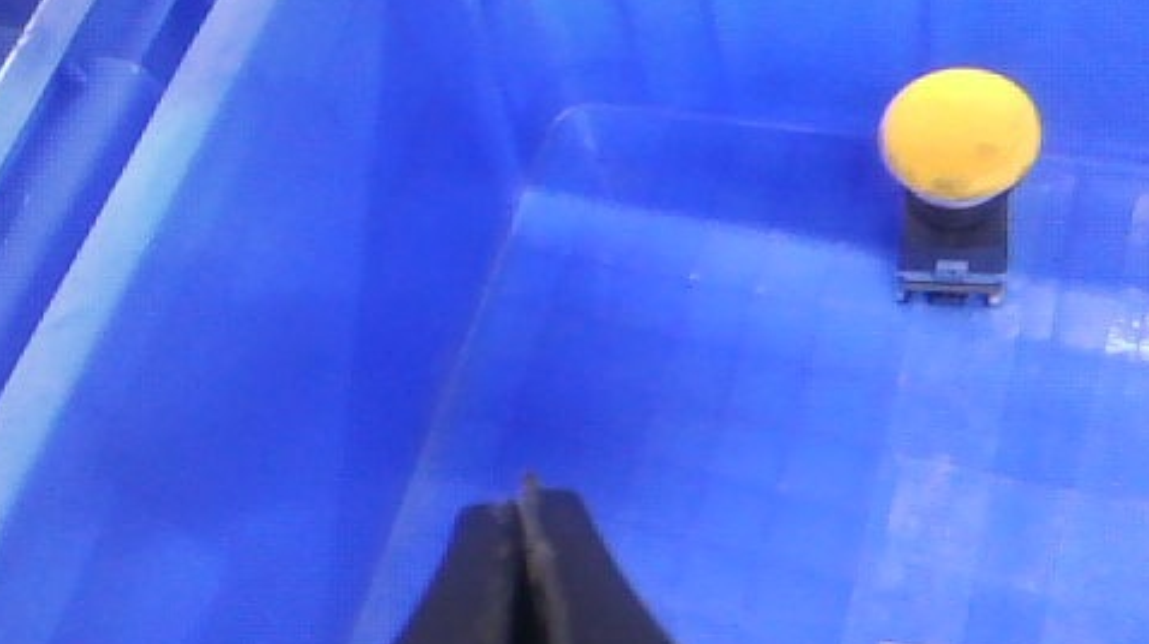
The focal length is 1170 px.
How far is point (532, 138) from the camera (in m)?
0.400
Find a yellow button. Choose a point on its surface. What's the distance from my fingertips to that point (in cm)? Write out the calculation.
Where the fingertips would meet: at (523, 588), depth ~ 11.7 cm
Yellow button: at (965, 126), depth ~ 28.7 cm
Forward = object depth - fingertip depth = 28.7 - 11.7 = 17.0 cm
Right of the fingertips ~ 10.8 cm
Down from the fingertips ~ -6.6 cm
Distance = sqrt(forward**2 + right**2 + down**2) = sqrt(17.0**2 + 10.8**2 + (-6.6)**2) = 21.2 cm
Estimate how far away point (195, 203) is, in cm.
25.1
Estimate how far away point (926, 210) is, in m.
0.300
